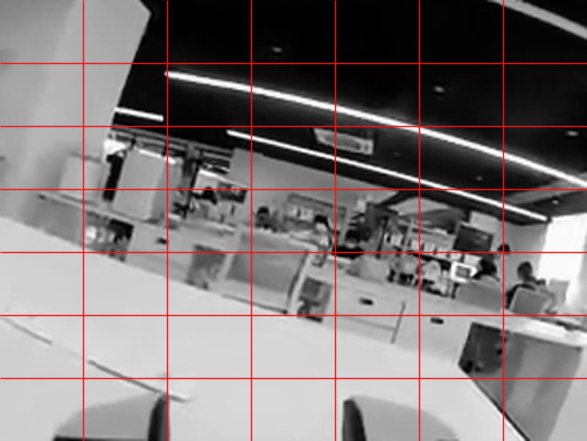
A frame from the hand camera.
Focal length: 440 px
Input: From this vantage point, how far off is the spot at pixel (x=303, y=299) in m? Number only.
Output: 2.46
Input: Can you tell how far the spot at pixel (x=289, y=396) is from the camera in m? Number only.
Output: 0.53
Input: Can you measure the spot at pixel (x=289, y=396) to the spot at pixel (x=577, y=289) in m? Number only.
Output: 5.27
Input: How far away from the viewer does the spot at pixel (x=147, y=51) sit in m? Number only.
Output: 4.56
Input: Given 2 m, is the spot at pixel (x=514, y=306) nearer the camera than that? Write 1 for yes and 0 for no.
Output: 0
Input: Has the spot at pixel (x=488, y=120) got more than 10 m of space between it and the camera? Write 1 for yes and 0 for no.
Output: 0
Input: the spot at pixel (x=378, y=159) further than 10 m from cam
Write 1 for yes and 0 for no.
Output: 0
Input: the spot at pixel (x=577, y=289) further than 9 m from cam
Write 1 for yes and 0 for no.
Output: 0
